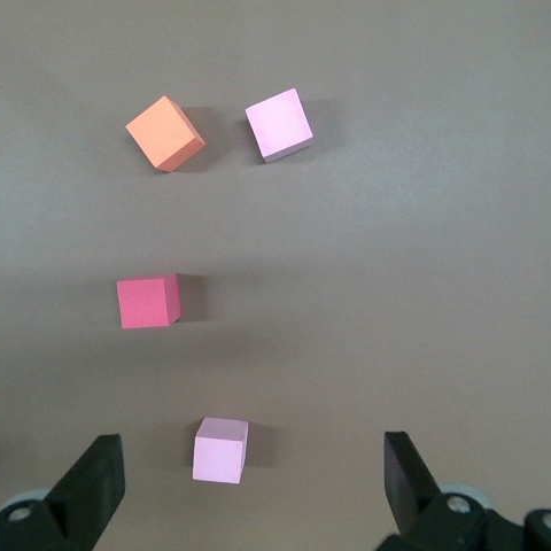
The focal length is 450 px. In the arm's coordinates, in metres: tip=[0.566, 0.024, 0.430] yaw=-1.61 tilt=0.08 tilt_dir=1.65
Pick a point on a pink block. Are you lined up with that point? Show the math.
Pink block: at (277, 119)
Going straight down, the gripper lands at: (297, 281)
Offset right in the image ≈ -0.021 m
Offset up in the image ≈ 0.196 m
Image right, in the arm's axes = (cos(yaw), sin(yaw)) = (cos(-1.61), sin(-1.61)) = (-0.039, -0.999)
Image up, in the arm's axes = (-sin(yaw), cos(yaw)) = (0.999, -0.039)
Move = offset right × image right + offset up × image up = -0.021 × (-0.039, -0.999) + 0.196 × (0.999, -0.039) = (0.197, 0.013) m
Target = tip + move = (0.566, 0.024) + (0.197, 0.013) = (0.763, 0.037) m
Length of the move = √(0.197² + 0.013²) = 0.197 m
Lined up (within 0.02 m)? 0.197 ≥ 0.02, so no
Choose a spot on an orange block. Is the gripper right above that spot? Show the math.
Orange block: at (162, 131)
Going straight down, the gripper lands at: (297, 281)
Offset right in the image ≈ -0.154 m
Offset up in the image ≈ 0.185 m
Image right, in the arm's axes = (cos(yaw), sin(yaw)) = (cos(-1.61), sin(-1.61)) = (-0.039, -0.999)
Image up, in the arm's axes = (-sin(yaw), cos(yaw)) = (0.999, -0.039)
Move = offset right × image right + offset up × image up = -0.154 × (-0.039, -0.999) + 0.185 × (0.999, -0.039) = (0.191, 0.147) m
Target = tip + move = (0.566, 0.024) + (0.191, 0.147) = (0.757, 0.171) m
Length of the move = √(0.191² + 0.147²) = 0.241 m
Lined up (within 0.02 m)? 0.241 ≥ 0.02, so no
